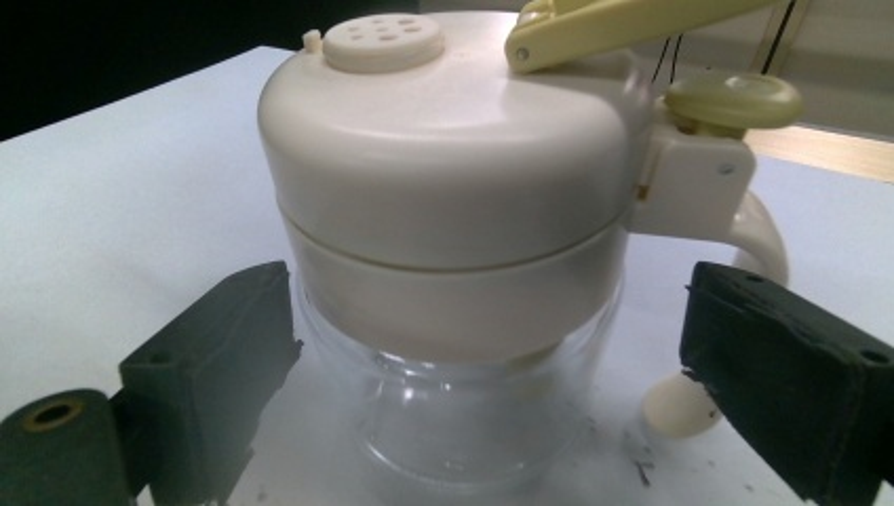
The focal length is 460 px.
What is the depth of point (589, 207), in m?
0.074
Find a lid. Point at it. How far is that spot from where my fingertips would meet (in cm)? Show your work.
Where the fingertips would meet: at (482, 279), depth: about 11.2 cm
Lid: at (454, 163), depth: about 6.4 cm
Forward = object depth - fingertip depth = 6.4 - 11.2 = -4.8 cm
Right of the fingertips: about -0.8 cm
Down from the fingertips: about -1.9 cm
Distance = sqrt(forward^2 + right^2 + down^2) = sqrt((-4.8)^2 + (-0.8)^2 + (-1.9)^2) = 5.2 cm
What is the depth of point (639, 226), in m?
0.092
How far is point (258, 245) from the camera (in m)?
0.231
